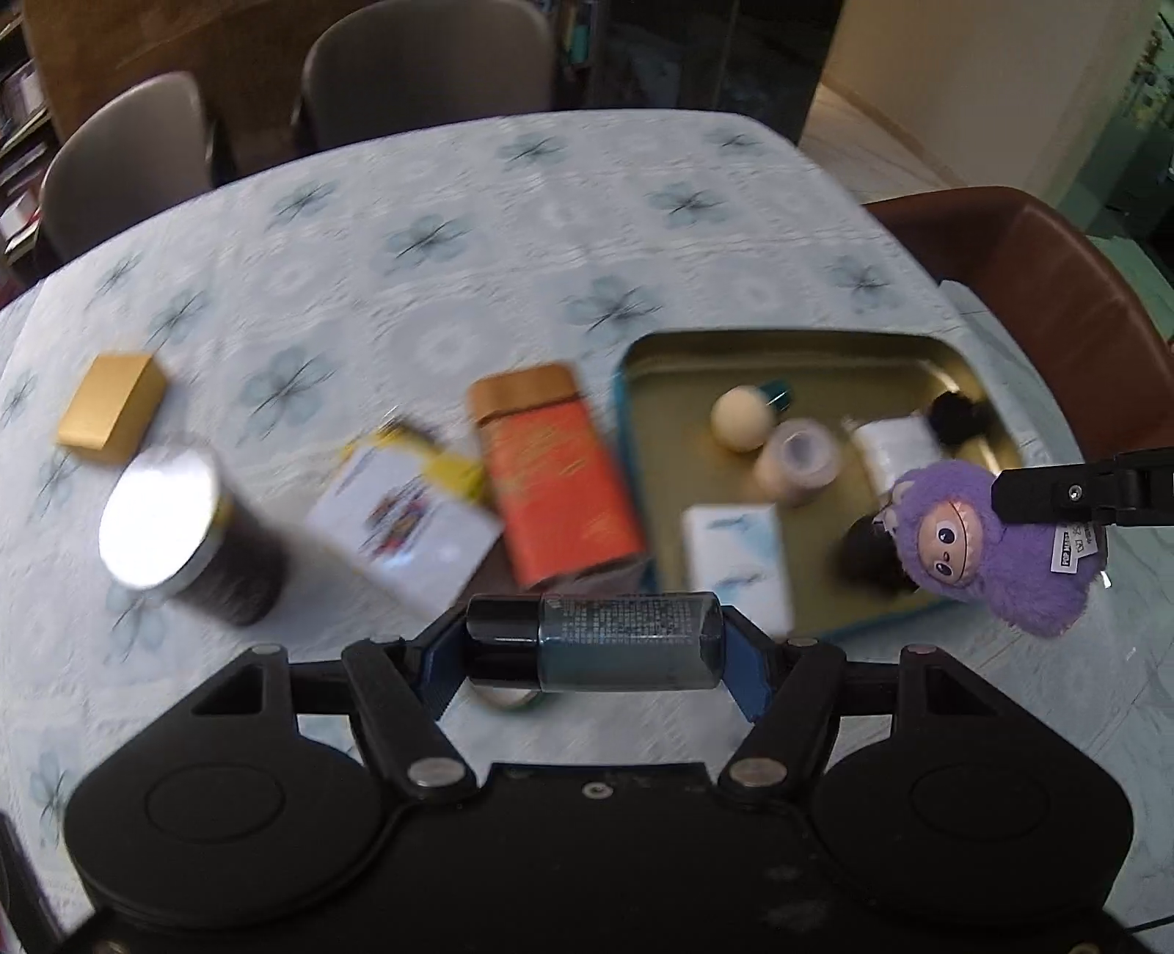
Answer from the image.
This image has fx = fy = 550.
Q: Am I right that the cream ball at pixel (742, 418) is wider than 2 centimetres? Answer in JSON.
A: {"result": true}
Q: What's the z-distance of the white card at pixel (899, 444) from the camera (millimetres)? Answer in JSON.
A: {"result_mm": 345}
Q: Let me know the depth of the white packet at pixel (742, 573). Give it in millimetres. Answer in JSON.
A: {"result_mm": 287}
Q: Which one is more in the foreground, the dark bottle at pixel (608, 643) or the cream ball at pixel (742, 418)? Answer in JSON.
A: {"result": "dark bottle"}
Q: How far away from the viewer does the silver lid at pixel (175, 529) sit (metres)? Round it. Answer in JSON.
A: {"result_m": 0.20}
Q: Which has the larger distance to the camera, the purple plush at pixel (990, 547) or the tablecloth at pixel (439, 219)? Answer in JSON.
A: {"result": "tablecloth"}
